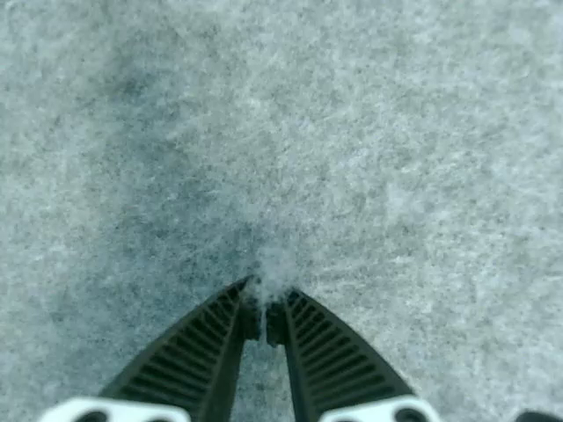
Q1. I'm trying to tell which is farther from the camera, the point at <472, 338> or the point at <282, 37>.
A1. the point at <282, 37>

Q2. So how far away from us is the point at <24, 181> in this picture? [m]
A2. about 0.158 m

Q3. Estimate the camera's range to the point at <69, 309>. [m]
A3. about 0.149 m

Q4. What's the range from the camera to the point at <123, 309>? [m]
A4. about 0.146 m

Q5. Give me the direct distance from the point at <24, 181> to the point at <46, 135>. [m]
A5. about 0.020 m

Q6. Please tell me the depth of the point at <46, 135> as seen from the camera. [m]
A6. about 0.159 m

